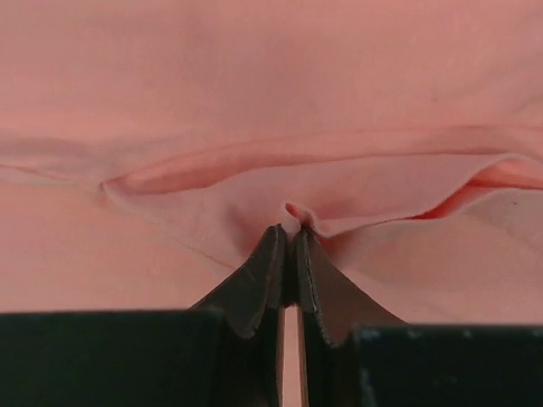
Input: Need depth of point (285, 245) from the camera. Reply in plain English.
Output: The depth is 12.8 cm.
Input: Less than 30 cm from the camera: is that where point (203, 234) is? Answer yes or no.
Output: Yes.
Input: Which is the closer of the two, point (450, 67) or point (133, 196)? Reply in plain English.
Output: That would be point (450, 67).
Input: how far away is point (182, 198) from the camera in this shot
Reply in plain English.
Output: I'd say 19.8 cm.
